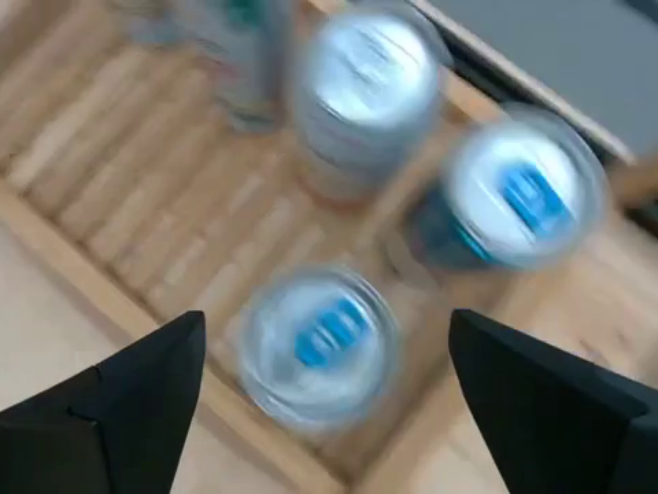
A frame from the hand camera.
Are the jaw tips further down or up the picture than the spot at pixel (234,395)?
Up.
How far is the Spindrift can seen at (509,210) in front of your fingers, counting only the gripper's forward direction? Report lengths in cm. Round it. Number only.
5
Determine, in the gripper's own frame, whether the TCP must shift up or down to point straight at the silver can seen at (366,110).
up
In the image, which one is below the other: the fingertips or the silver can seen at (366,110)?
The fingertips.
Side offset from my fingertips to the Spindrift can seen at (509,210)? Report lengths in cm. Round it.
right by 6
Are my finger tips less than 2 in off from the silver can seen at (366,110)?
Nope.
